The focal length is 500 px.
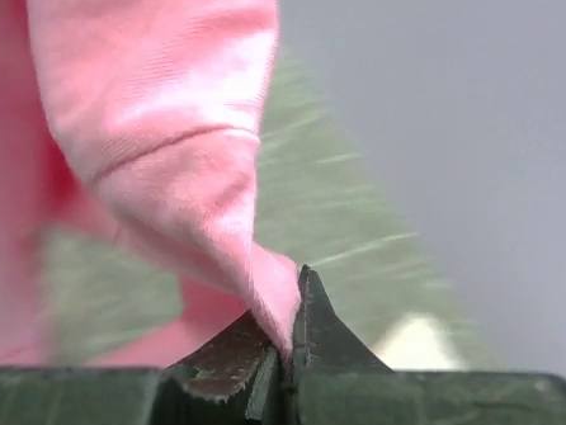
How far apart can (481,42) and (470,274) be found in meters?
0.342

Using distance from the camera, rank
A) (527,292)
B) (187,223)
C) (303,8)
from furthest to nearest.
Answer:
1. (303,8)
2. (527,292)
3. (187,223)

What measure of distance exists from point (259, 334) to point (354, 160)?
0.681 metres

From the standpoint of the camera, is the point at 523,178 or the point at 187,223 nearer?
the point at 187,223

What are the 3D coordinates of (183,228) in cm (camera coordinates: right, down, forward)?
(-2.3, 0.4, 11.8)

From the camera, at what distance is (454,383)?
0.107ft

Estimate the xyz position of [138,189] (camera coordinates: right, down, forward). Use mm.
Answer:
(-35, -6, 123)

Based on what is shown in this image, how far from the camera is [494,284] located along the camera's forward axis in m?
0.721

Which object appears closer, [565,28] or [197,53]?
[197,53]

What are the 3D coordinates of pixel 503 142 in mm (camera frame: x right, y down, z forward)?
(282, -90, 623)

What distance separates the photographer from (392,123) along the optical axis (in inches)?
29.16

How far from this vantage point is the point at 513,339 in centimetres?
73.5

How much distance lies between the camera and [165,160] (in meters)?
0.122

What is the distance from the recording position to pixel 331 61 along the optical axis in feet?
2.560

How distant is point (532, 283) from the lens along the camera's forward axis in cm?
67.2

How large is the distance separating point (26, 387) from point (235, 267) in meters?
0.075

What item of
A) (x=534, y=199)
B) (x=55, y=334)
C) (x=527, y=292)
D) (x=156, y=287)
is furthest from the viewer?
(x=527, y=292)

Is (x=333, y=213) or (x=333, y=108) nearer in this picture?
(x=333, y=213)

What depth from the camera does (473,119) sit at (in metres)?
0.640

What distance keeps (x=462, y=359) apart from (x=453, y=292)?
143mm

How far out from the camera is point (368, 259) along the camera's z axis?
698 mm

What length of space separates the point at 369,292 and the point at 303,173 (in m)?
0.190

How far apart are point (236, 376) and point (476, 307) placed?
0.755 metres
